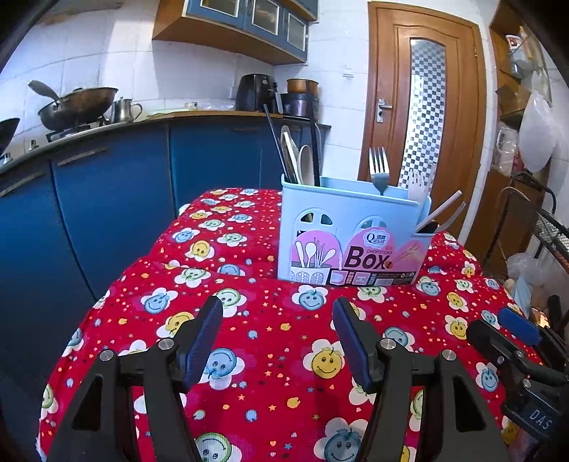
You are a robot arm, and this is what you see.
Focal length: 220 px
Q: Give me the range from the camera to pixel (270, 364). (Unit: inches)
A: 6.0in.
Q: Give me the range from the camera to pixel (286, 227). (Unit: inches)
A: 8.7in.
Q: Give me the range from the camera to pixel (352, 253). (Unit: inches)
A: 8.7in.
Q: Give me the range from the camera to pixel (129, 272). (Unit: inches)
A: 8.8in.
Q: Give me the range from the camera to pixel (395, 291). (Unit: inches)
A: 9.1in.
Q: Give me the range from the camera to pixel (152, 112). (Unit: inches)
A: 32.9in.
Q: In this image, is pixel (311, 63) over 80in away from the camera?
A: No.
Q: What's the straight distance from pixel (270, 364) over to pixel (395, 291) in inches?
A: 6.6in.
